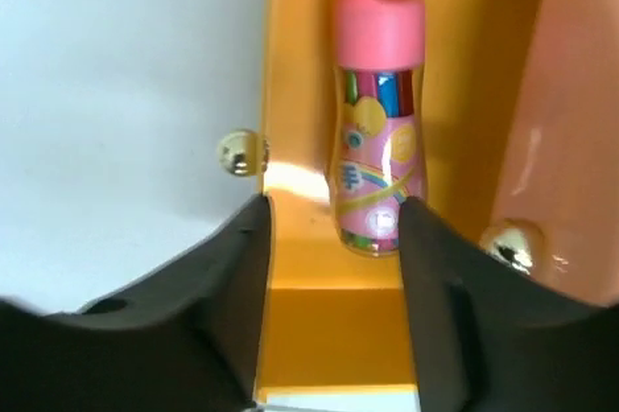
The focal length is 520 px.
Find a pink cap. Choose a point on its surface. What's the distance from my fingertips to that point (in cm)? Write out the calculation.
Where the fingertips would meet: pixel (335, 205), depth ≈ 14.9 cm
Pink cap: pixel (380, 13), depth ≈ 22.5 cm
Ahead = object depth − fingertip depth = 22.5 − 14.9 = 7.6 cm
Right of the fingertips ≈ 1.8 cm
Down from the fingertips ≈ -7.2 cm
Distance = √(ahead² + right² + down²) = √(7.6² + 1.8² + (-7.2)²) = 10.6 cm
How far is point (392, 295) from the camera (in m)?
0.309
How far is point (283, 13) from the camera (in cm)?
25.5
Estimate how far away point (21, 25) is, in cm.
33.8
